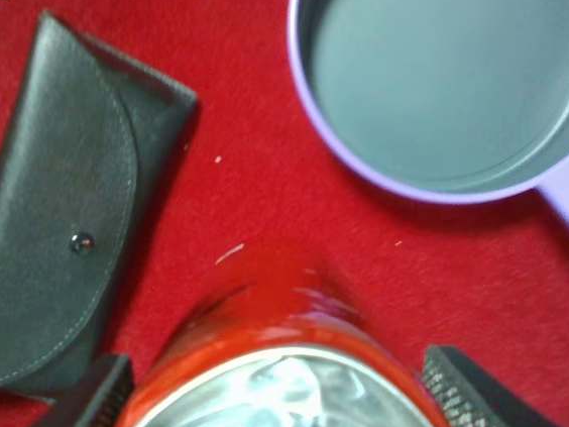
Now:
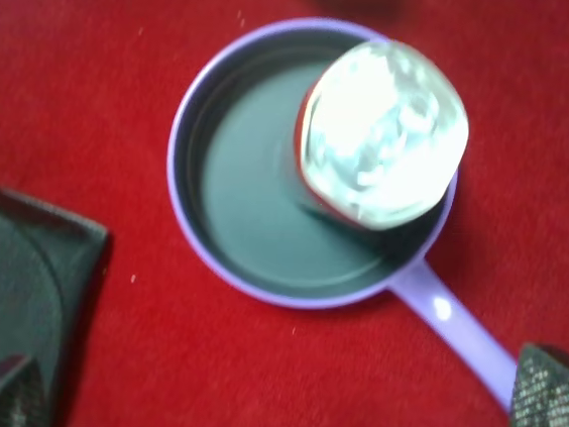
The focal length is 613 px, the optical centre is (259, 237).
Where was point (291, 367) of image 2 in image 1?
[389, 286]
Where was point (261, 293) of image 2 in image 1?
[381, 178]
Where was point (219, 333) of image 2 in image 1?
[310, 236]
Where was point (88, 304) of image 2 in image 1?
[162, 183]
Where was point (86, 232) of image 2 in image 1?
[172, 93]
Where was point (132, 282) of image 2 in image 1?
[216, 164]
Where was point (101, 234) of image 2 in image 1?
[190, 98]
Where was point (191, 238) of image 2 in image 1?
[306, 101]
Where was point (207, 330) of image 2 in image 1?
[297, 230]
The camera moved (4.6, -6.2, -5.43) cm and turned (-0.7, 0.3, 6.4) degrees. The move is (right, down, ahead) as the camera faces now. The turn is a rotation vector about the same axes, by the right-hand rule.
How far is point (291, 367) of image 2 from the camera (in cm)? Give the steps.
Match in image 1: (389, 286)
Lens distortion: small
Corrected for the turn = (389, 286) rotated by (0.7, -0.3, -6.4) degrees = (390, 264)
Parallax in y = 264 − 367 = -103 px
Pixels from centre = 264 − 237 = 27 px
Depth = (focal length × move down − pixels from centre × move ahead) ÷ parallax = (613 × (-6.2) − 27 × (-5.43)) ÷ (-103) = (-3800.6 − (-146.61)) ÷ (-103) = -3653.99 ÷ (-103) = 35.5 cm
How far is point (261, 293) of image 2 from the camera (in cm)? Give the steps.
Match in image 1: (381, 178)
Lens distortion: small
Corrected for the turn = (381, 178) rotated by (0.7, -0.3, -6.4) degrees = (370, 157)
Parallax in y = 157 − 293 = -136 px
Pixels from centre = 157 − 237 = -80 px
Depth = (focal length × move down − pixels from centre × move ahead) ÷ parallax = (613 × (-6.2) − (-80) × (-5.43)) ÷ (-136) = (-3800.6 − 434.4) ÷ (-136) = -4235 ÷ (-136) = 31.1 cm
